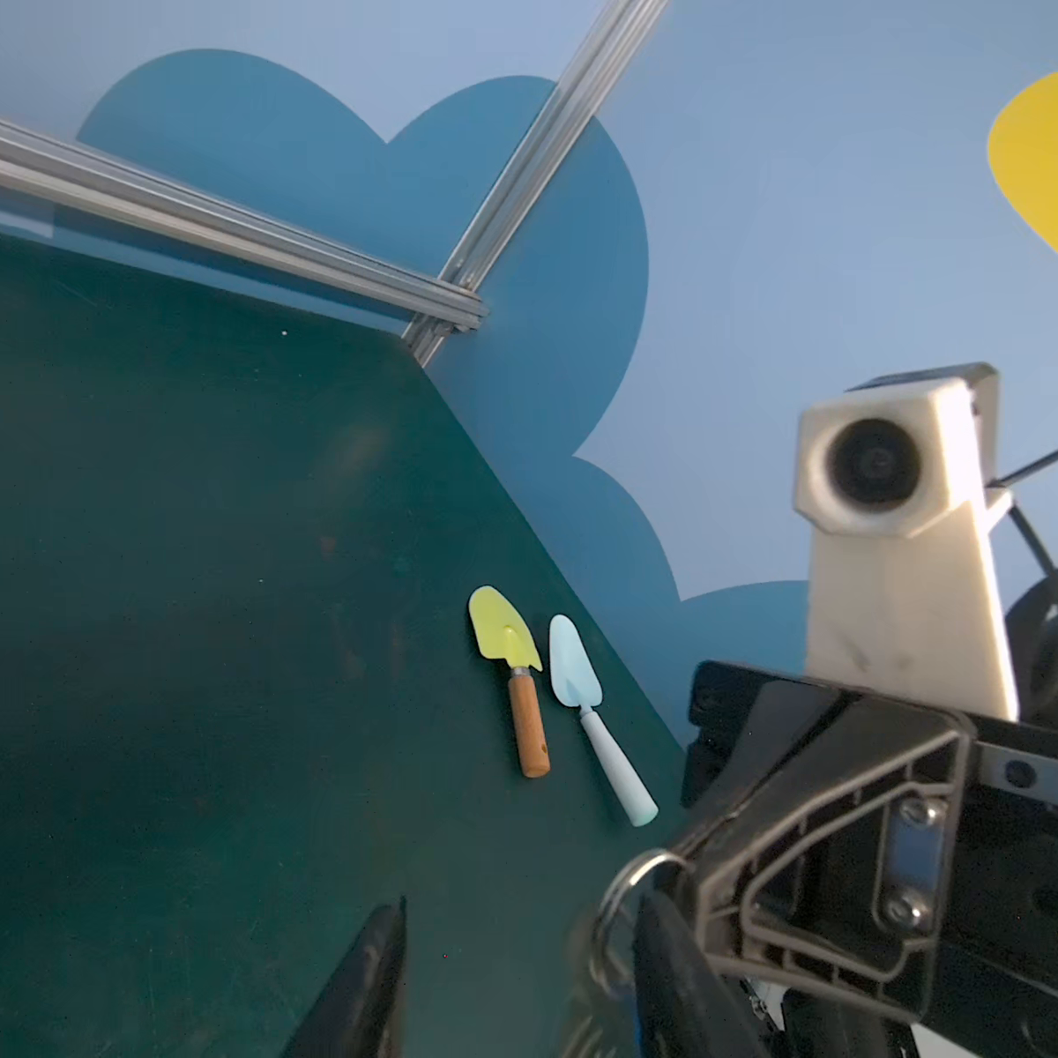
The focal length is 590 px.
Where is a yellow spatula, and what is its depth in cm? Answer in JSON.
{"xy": [500, 629], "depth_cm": 53.8}
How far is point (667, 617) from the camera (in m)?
0.684
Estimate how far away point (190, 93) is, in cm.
44.0
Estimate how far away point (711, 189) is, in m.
0.598
